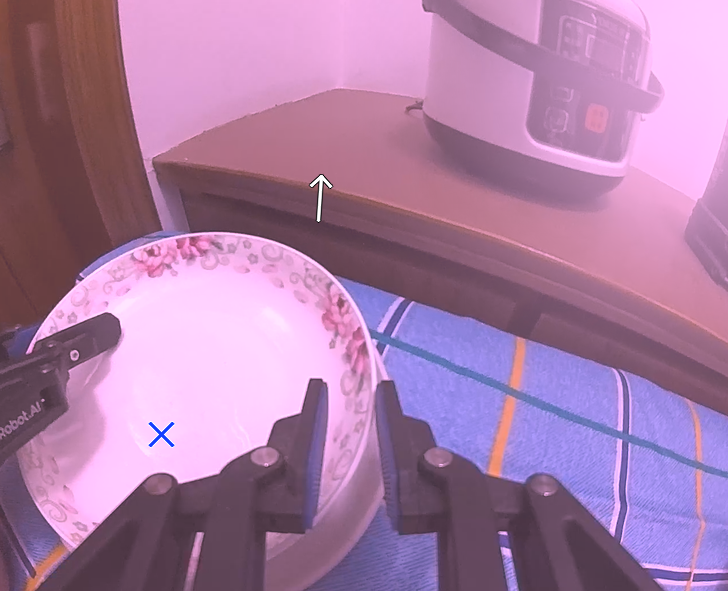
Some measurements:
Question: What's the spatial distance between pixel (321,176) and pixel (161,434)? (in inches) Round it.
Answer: About 8 inches

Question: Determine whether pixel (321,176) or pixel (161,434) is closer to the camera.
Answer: Pixel (161,434)

